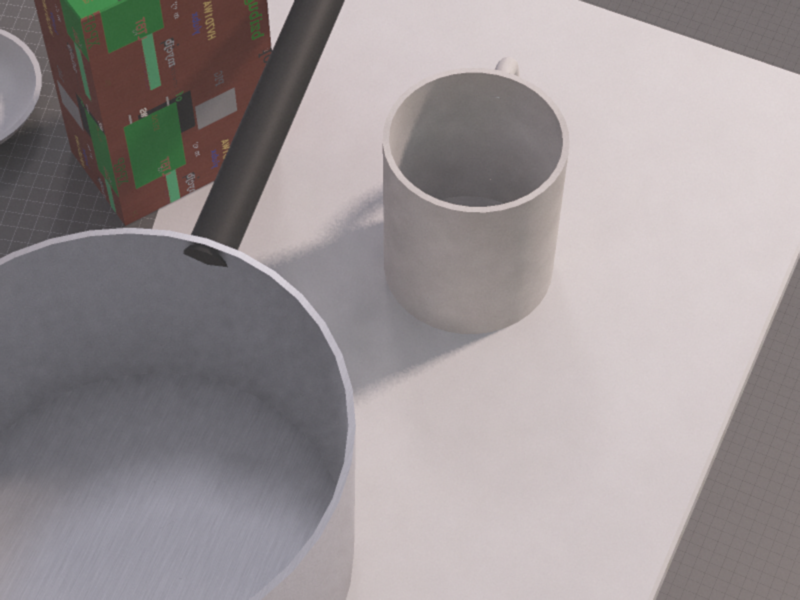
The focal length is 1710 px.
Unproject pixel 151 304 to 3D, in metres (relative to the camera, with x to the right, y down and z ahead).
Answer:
(-0.115, 0.002, 0.791)

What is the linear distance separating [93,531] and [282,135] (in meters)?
0.202

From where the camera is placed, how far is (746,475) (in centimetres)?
160.5

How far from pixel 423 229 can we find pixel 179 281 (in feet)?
0.379

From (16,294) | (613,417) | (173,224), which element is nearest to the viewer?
(16,294)

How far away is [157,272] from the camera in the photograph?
0.771m

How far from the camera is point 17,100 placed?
3.063ft

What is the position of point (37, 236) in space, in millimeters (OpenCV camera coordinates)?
(-188, -33, 890)

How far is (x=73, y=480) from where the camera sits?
805 mm

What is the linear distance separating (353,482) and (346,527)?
1.9 centimetres

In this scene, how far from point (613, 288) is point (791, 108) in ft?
0.526

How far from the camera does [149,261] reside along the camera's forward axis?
2.507ft

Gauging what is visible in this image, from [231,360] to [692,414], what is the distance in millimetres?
224

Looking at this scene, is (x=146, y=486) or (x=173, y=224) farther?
(x=173, y=224)

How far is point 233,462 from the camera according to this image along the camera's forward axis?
0.811 metres

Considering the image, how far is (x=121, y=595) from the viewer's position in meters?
0.772

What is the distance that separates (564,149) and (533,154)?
0.056m

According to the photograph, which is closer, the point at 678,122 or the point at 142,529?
the point at 142,529

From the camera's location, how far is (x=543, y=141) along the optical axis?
32.81 inches

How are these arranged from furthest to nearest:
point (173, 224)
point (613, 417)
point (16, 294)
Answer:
point (173, 224) > point (613, 417) > point (16, 294)

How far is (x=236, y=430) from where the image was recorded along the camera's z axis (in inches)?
32.31

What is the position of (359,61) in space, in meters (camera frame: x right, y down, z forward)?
(-0.023, -0.133, 0.959)

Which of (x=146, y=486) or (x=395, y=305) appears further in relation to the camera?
(x=395, y=305)
